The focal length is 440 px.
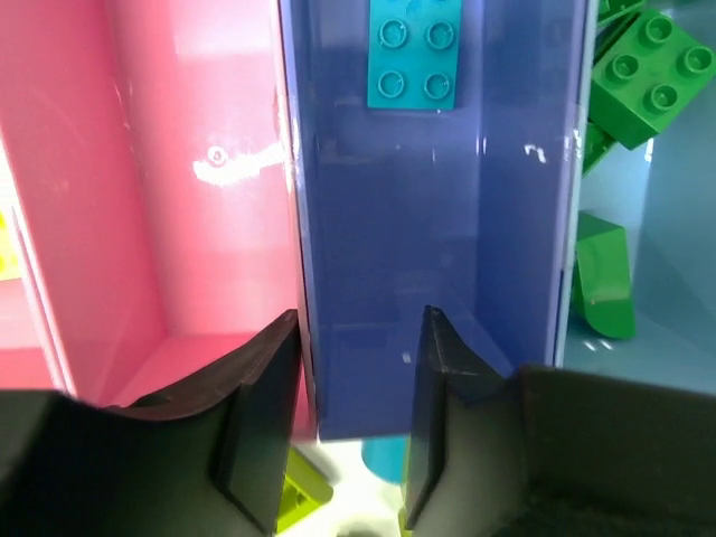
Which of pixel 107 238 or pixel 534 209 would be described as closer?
pixel 534 209

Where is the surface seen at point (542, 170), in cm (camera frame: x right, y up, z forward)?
(5.5, 3.0, 13.0)

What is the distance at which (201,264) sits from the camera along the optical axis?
193 millimetres

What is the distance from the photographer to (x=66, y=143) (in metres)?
0.140

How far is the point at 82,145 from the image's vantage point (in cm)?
14.8

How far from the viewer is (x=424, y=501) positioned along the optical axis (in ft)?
0.264

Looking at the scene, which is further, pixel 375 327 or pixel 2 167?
pixel 375 327

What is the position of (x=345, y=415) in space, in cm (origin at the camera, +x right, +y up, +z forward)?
(-0.4, -4.5, 13.9)

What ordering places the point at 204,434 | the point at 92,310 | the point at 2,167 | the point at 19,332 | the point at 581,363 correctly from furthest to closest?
the point at 19,332
the point at 581,363
the point at 92,310
the point at 2,167
the point at 204,434

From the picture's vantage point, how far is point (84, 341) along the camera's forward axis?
14.3 cm

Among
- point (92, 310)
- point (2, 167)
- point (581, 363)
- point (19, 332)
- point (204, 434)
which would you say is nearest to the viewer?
point (204, 434)

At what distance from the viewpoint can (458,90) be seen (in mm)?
173

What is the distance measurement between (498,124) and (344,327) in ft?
0.346

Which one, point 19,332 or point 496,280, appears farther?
point 19,332

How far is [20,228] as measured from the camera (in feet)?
0.399

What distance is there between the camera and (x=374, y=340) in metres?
0.188

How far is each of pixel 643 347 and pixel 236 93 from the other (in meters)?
0.191

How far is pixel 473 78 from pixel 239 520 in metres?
0.167

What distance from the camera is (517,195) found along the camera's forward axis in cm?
14.9

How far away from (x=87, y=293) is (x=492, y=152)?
0.153 meters

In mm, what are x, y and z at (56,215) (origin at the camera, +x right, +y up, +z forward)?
(-92, 18, 133)

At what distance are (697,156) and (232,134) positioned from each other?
178 millimetres
